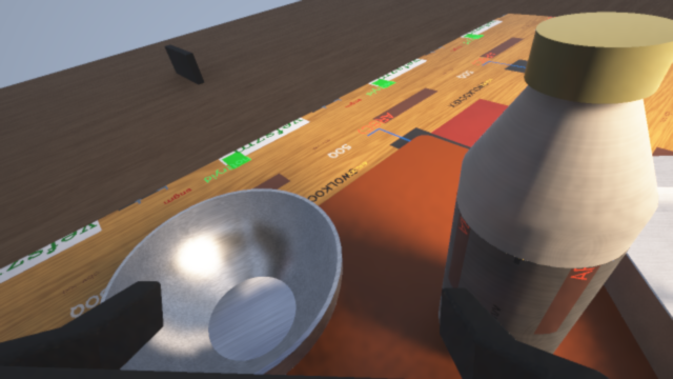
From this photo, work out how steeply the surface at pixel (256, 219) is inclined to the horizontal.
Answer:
64 deg.
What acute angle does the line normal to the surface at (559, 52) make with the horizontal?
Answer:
0 deg.
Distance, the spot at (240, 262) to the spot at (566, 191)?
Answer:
0.19 metres.
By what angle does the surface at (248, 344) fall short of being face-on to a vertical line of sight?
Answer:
0 deg.
